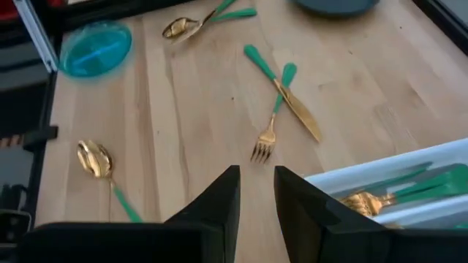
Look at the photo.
[INFO] Cam view up-or-down from the gripper axis for the smooth green handle @ (251, 50): up
[INFO] fingertip plane to the smooth green handle @ (251, 50): 372 mm
[INFO] hand lateral shift for the spoon @ (95, 158): 221 mm to the left
[INFO] the spoon @ (95, 158) ahead of fingertips along the gripper's pointing direction: 222 mm
